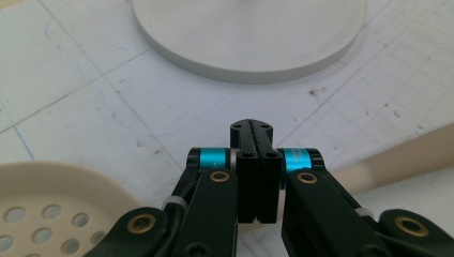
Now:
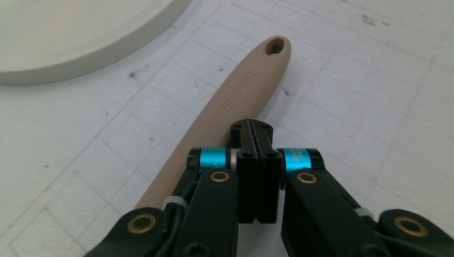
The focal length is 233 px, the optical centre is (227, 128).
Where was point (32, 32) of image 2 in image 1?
[235, 41]
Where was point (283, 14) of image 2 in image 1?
[433, 71]
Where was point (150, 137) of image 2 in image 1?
[334, 146]
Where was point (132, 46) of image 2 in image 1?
[312, 70]
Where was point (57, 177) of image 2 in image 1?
hidden
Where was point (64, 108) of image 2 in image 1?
[258, 107]
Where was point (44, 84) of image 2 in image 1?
[237, 83]
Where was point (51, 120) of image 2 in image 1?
[248, 114]
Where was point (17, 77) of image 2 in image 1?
[222, 74]
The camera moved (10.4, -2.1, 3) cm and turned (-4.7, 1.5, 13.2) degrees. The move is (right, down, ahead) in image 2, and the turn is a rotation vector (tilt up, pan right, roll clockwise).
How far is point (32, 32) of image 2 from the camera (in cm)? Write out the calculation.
Same point in image 1: (235, 41)
Lens distortion: small
Corrected for the turn = (235, 41) rotated by (4.7, -1.5, -13.2) degrees = (206, 20)
Disparity in x = 206 - 32 = 174 px
Pixels from centre = 206 - 227 = -21 px
Depth = (focal length × move right - pixels from centre × move ahead) / disparity = (233 × 10.4 - (-21) × 3) / 174 = (2423.2 - (-63)) / 174 = 2486.2 / 174 = 14.3 cm
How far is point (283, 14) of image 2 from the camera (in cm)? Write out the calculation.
Same point in image 1: (433, 71)
Lens distortion: small
Corrected for the turn = (433, 71) rotated by (4.7, -1.5, -13.2) degrees = (408, 6)
Disparity in x = 408 - 283 = 125 px
Pixels from centre = 408 - 227 = 181 px
Depth = (focal length × move right - pixels from centre × move ahead) / disparity = (233 × 10.4 - 181 × 3) / 125 = (2423.2 - 543) / 125 = 1880.2 / 125 = 15.0 cm
